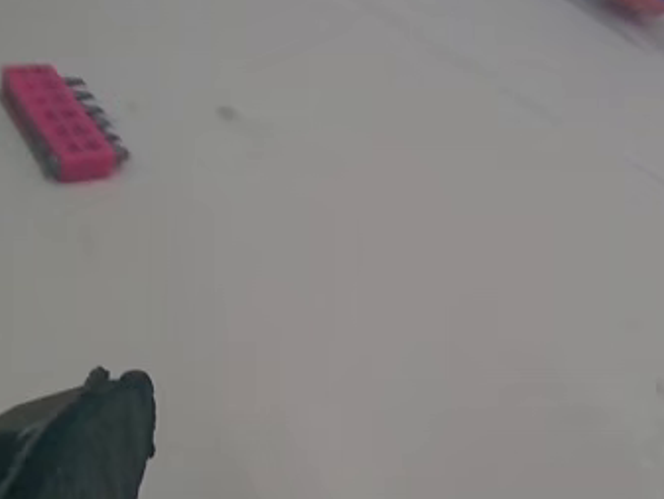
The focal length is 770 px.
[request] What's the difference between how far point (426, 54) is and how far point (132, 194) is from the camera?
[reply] 5.6 inches
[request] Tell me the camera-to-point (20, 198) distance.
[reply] 8.3 inches
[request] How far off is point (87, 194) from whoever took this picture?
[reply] 8.7 inches
